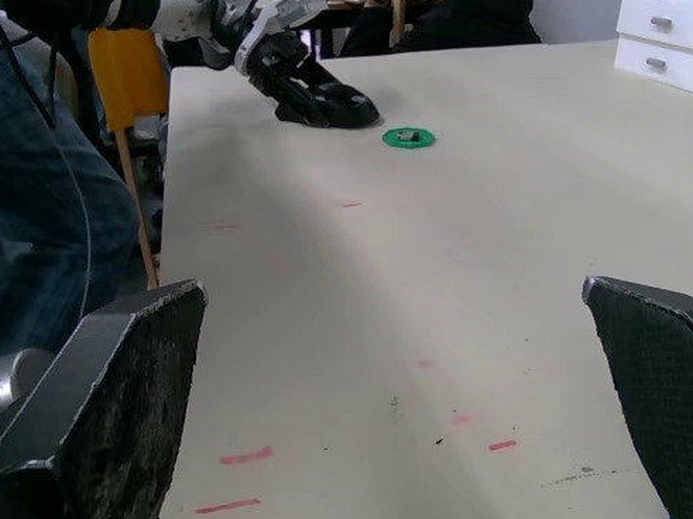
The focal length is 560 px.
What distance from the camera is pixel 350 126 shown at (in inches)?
21.40

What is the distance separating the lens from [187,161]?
0.473 metres

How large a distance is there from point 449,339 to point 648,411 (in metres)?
0.198

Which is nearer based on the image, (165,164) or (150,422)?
(150,422)

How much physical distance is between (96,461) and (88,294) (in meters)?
0.874

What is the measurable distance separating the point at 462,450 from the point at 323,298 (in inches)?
4.68

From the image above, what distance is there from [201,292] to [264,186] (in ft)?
1.115

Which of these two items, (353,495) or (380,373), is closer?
(353,495)

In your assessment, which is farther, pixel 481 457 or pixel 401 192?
pixel 401 192

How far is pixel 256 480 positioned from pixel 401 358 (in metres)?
0.092

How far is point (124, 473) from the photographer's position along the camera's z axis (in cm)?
6.5

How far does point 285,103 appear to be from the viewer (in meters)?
0.544

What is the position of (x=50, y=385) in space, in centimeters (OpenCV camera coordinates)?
(-3.3, 1.4, 6.2)

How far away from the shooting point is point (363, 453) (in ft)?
0.722

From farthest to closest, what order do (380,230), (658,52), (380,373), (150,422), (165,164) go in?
(658,52), (165,164), (380,230), (380,373), (150,422)

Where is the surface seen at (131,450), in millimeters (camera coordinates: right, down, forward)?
(-26, 23, 67)

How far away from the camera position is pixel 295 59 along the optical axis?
53.9 cm

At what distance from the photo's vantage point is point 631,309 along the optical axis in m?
0.088

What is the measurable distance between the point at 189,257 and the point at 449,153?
0.868 feet

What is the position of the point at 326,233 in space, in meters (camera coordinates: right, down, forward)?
(-0.013, -0.018, 0.374)

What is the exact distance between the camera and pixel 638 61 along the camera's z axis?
76.7 cm

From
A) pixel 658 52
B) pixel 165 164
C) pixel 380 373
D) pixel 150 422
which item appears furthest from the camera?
pixel 658 52

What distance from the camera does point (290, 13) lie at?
52.9cm
